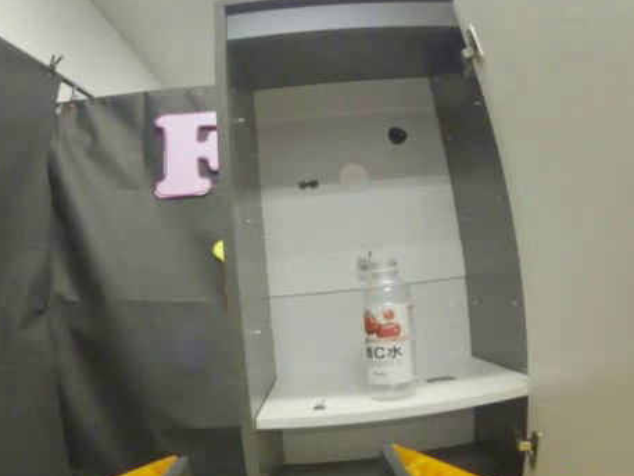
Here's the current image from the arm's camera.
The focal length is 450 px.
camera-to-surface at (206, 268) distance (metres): 1.25
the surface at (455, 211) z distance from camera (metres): 0.81
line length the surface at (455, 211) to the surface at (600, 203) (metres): 0.46
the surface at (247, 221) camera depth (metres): 0.62
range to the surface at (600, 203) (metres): 0.35
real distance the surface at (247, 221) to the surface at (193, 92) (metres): 1.04
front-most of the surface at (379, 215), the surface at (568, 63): surface at (568, 63)
